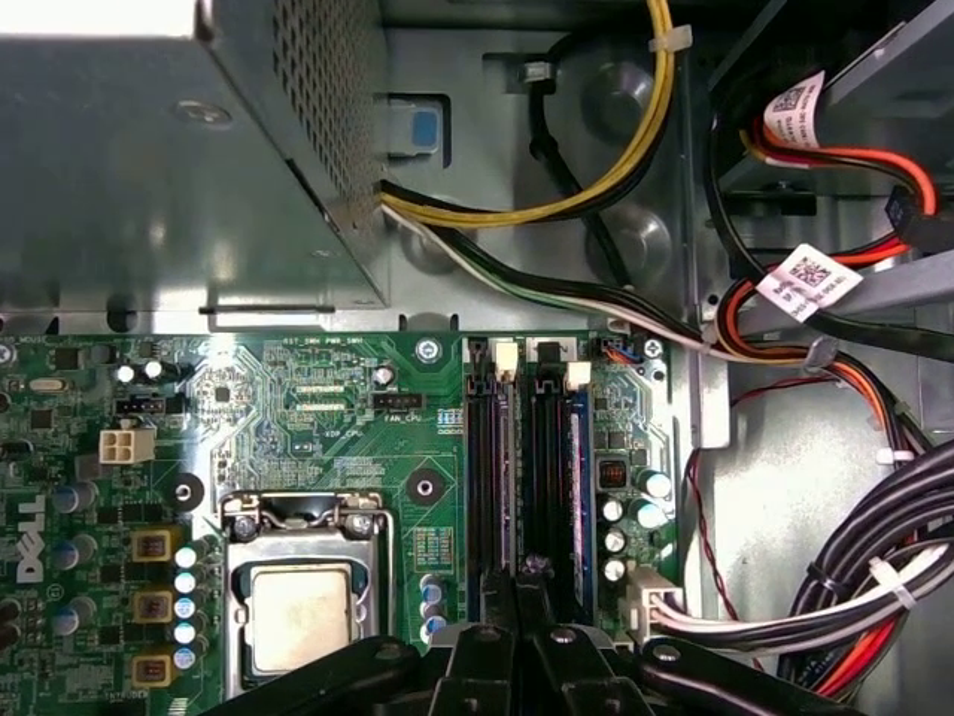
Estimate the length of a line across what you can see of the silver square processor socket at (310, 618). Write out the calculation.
True size ≈ 3.1 cm
Edges: (248, 621), (351, 617)
Size in the image = √((351 - 248)² + (621 - 617)²) = 103 px
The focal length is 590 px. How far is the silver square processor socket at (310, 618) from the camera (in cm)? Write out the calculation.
Distance = focal length × true size / size in the image = 590 × 3.1 / 103 = 17.8 cm
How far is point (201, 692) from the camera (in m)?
0.179
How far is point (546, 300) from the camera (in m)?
0.187
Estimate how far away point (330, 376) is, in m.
0.187
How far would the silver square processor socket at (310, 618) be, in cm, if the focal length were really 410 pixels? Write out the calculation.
Distance = focal length × true size / size in the image = 410 × 3.1 / 103 = 12.3 cm
